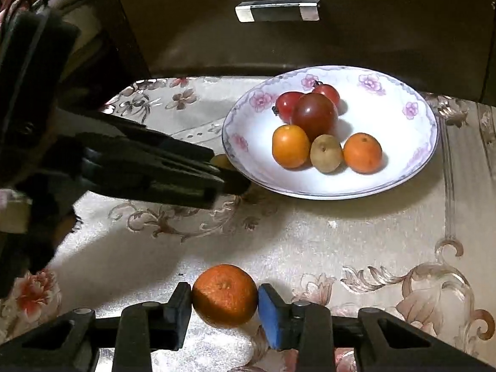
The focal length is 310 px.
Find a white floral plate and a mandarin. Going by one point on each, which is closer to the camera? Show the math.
White floral plate: at (411, 145), depth: about 21.8 cm
Mandarin: at (224, 295), depth: about 13.1 cm
Compare the depths: 13.1 < 21.8
Answer: mandarin
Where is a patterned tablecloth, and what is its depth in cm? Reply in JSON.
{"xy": [394, 246], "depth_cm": 19.0}
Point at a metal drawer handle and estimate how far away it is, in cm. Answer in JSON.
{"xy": [277, 10], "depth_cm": 26.7}
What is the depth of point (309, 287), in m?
0.191
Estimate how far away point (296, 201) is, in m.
0.237
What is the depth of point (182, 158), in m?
0.189
